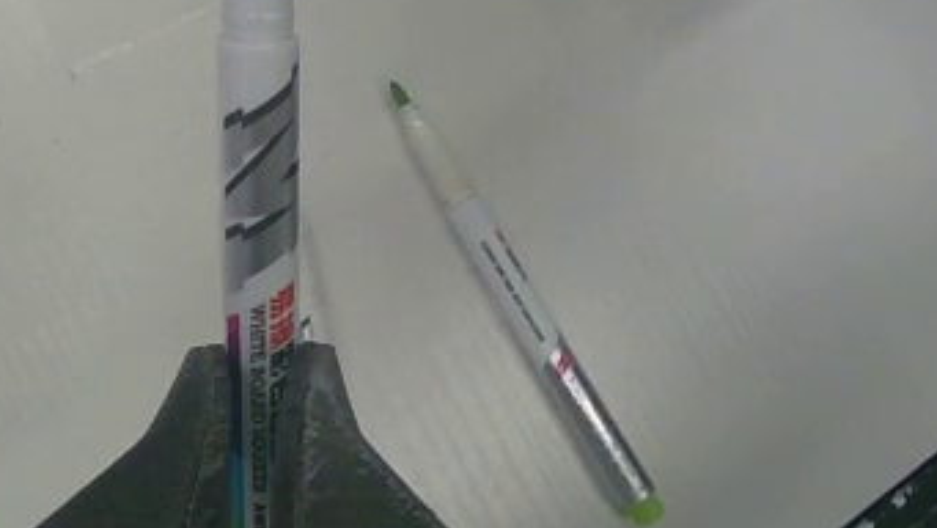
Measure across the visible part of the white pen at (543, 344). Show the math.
Real size: about 13.5 cm
Opposite edges: (390, 84), (650, 524)
Size in pixels = sqrt((650 - 390)^2 + (524 - 84)^2) = 511 px
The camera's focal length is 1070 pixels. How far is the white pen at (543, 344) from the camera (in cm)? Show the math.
Depth = focal length * real size / size in pixels = 1070 * 13.5 / 511 = 28.3 cm
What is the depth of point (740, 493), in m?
0.298
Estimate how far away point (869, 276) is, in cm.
31.5
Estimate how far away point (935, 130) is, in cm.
32.6
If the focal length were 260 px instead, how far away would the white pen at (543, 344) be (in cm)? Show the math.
Depth = focal length * real size / size in pixels = 260 * 13.5 / 511 = 6.9 cm
